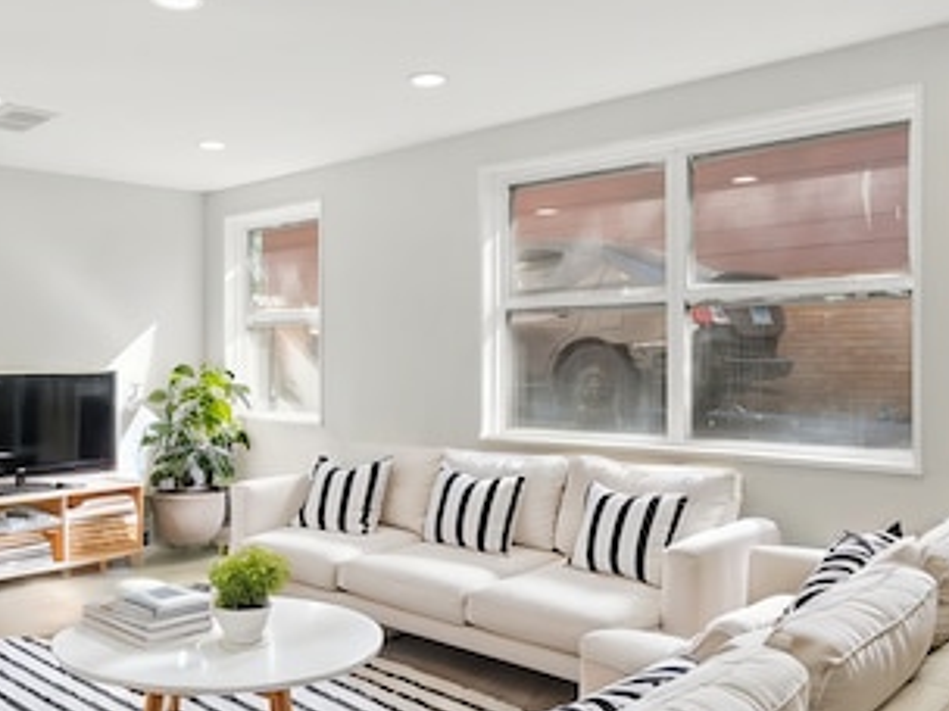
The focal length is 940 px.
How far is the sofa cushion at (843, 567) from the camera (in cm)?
233.0
